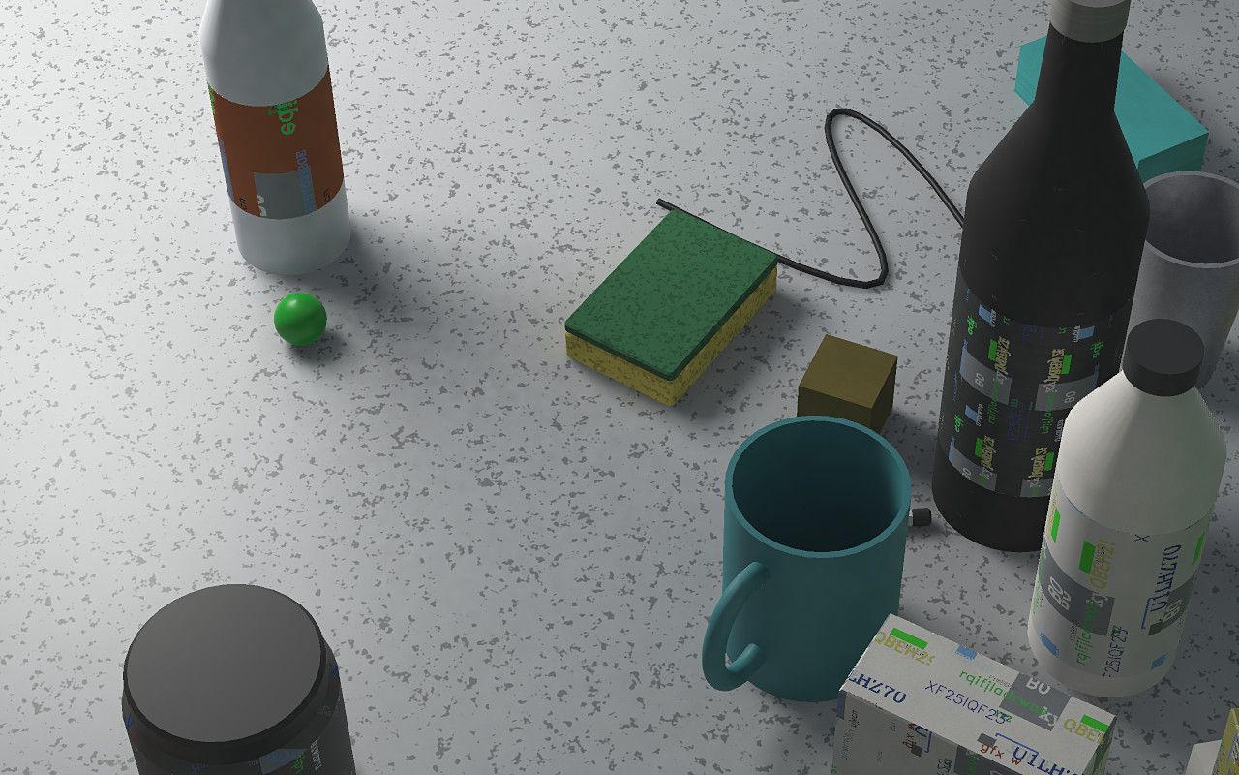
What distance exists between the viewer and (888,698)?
2.808 feet

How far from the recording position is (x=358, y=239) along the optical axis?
1.27 m

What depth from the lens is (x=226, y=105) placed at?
1173 millimetres

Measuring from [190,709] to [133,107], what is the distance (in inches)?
19.53

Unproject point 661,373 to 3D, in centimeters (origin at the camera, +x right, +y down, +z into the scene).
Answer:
(2.0, -0.7, 116.8)

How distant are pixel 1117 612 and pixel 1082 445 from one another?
0.09 metres

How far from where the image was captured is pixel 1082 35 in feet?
3.03

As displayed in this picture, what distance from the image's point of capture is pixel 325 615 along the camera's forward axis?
1102 millimetres

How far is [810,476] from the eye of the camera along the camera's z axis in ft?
3.50

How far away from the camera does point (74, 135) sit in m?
1.33

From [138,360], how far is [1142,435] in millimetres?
516

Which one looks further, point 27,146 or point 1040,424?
point 27,146

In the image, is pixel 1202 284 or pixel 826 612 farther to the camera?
pixel 1202 284

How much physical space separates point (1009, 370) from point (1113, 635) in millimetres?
121

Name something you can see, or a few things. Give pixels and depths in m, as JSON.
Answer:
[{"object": "mug", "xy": [800, 592], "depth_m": 1.008}, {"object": "sponge", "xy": [671, 306], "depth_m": 1.196}]

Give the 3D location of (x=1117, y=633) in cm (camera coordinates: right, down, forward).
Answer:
(21.2, 10.5, 103.0)

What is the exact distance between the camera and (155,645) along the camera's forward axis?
0.97 m

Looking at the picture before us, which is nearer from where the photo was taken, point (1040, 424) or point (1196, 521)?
point (1196, 521)
